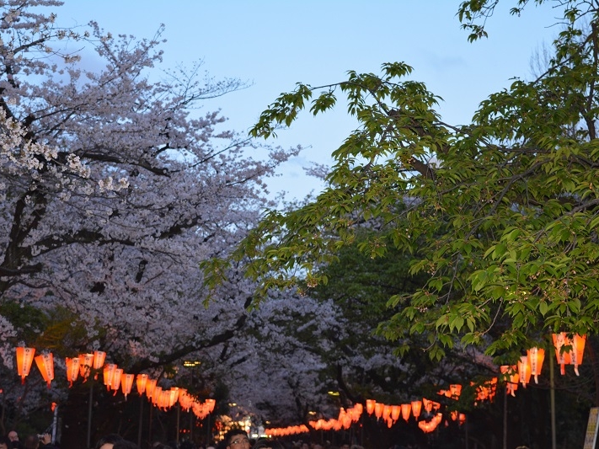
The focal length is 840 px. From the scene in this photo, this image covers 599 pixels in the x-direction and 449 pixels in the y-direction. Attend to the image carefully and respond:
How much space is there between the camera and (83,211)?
13.3m

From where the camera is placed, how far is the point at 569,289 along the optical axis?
7101mm

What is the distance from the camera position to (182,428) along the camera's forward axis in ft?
154

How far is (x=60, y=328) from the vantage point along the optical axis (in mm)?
20616

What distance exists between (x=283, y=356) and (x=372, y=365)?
423 centimetres

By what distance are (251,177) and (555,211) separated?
13.2 m

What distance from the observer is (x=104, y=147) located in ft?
51.8

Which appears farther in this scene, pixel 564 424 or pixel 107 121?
pixel 564 424

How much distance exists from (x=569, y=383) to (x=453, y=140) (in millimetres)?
17313

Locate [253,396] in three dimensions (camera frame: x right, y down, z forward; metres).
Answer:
(-2.49, 9.25, 45.22)

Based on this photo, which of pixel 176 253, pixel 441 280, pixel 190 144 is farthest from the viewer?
pixel 190 144

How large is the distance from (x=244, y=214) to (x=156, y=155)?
6849mm

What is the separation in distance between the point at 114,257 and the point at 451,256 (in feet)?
46.1

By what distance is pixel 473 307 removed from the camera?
283 inches

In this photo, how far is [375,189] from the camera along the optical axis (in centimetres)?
874

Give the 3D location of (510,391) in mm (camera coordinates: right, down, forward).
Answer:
(6235, 4918, 24791)

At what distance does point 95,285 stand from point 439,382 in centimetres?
1934

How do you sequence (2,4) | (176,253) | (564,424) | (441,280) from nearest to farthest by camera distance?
(441,280) → (2,4) → (176,253) → (564,424)

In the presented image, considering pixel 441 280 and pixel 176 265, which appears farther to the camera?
pixel 176 265

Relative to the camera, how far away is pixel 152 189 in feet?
62.0

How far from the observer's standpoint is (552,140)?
8.32 meters

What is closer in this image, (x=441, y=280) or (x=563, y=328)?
(x=441, y=280)

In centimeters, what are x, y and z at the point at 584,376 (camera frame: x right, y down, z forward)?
(778, 416, 2296)
